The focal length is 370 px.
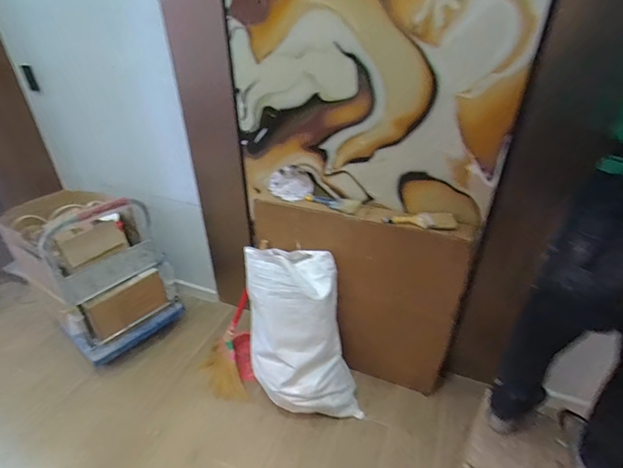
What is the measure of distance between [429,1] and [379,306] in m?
1.135

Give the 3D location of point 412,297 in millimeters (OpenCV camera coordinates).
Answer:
(407, 256, 1486)

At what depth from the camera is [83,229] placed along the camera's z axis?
158.2 cm

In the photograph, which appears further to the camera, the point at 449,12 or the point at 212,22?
the point at 212,22

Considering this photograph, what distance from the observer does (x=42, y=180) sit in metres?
1.980

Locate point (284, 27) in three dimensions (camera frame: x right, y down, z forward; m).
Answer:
(-0.088, -0.664, 1.189)

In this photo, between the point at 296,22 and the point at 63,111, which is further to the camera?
the point at 63,111

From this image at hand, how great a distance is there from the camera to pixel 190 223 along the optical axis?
6.274 ft

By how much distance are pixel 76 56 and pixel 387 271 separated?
1.747 meters

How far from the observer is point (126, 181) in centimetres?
206.1

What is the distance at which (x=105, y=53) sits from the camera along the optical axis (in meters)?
1.720

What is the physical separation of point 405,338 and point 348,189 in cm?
75.3

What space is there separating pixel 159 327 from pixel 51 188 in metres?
1.009

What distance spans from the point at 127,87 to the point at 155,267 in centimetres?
87.8

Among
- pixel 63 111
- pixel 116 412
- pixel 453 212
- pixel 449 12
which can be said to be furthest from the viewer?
pixel 63 111

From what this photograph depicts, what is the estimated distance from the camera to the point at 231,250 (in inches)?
71.37

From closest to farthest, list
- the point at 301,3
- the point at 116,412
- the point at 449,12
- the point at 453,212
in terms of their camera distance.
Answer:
1. the point at 449,12
2. the point at 301,3
3. the point at 453,212
4. the point at 116,412

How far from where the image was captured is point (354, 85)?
1174mm

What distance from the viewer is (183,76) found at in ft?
4.769

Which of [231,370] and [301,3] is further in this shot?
[231,370]

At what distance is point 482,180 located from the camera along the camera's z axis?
1.156m

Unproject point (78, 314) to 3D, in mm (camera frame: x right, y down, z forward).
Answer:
(-959, 333, 1518)

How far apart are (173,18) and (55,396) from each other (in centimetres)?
163.2
